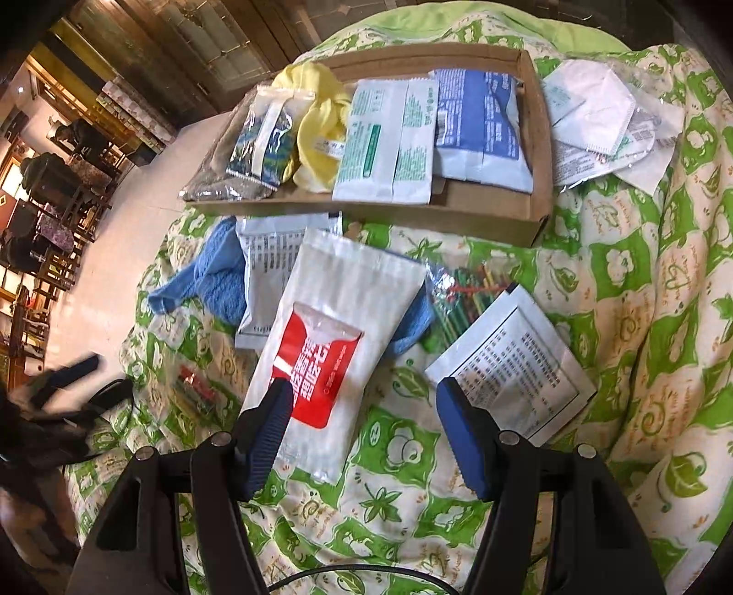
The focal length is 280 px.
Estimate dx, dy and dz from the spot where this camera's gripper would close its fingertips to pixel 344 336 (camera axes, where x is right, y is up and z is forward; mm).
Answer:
(-12, 22, 13)

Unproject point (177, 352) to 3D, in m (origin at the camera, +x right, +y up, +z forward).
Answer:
(-0.166, -0.040, 0.208)

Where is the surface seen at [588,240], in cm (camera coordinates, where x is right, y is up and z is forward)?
(14.1, 4.3, 13.3)

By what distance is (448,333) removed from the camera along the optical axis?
0.476 feet

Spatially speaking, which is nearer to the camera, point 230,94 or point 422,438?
point 422,438

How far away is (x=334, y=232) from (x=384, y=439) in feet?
0.41

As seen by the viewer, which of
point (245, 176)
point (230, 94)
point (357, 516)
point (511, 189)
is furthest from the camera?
point (230, 94)

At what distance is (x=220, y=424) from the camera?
184 mm

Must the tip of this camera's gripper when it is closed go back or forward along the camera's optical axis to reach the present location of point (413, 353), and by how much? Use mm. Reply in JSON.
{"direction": "forward", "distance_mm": 23}

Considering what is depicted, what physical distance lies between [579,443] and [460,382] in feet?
0.26

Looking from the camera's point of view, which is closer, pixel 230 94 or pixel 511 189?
pixel 511 189

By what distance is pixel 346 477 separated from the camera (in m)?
0.14

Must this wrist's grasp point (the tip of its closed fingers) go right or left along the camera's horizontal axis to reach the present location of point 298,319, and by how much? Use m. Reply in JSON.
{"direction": "left", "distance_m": 0.036}

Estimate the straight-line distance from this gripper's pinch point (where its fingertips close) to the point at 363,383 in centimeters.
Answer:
0.9

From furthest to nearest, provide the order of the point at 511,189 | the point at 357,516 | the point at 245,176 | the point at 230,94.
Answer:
1. the point at 230,94
2. the point at 245,176
3. the point at 511,189
4. the point at 357,516

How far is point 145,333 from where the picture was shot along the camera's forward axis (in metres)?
0.21

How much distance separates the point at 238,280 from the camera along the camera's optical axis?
171 mm

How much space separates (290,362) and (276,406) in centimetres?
5.4

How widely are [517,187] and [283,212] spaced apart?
160 millimetres

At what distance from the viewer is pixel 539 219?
11.6cm

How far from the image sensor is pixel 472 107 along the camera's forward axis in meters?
0.15

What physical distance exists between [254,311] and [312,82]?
0.18 m

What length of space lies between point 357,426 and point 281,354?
0.06m

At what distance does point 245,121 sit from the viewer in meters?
0.20

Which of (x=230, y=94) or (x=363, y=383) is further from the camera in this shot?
(x=230, y=94)

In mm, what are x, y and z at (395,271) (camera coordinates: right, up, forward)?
(16, 19, 149)

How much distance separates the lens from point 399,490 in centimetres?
13.4
